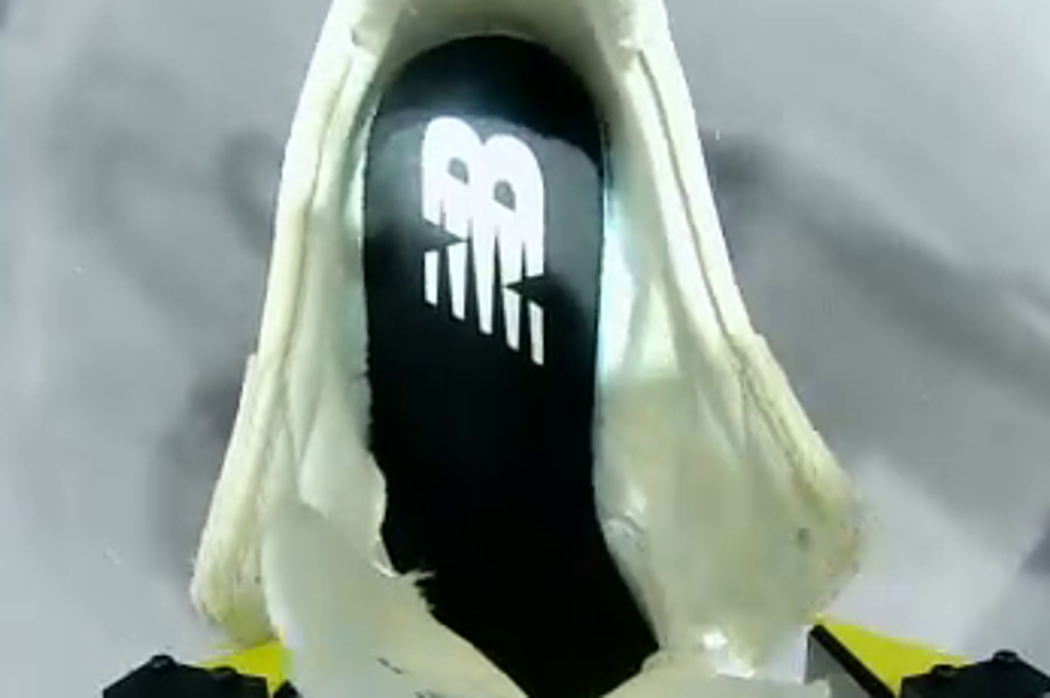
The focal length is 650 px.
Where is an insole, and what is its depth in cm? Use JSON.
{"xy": [487, 141], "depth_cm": 14.2}
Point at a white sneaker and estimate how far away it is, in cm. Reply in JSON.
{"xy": [532, 499], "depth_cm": 16.0}
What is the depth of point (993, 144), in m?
0.22
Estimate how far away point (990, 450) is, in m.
0.24
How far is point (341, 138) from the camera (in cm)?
10.7
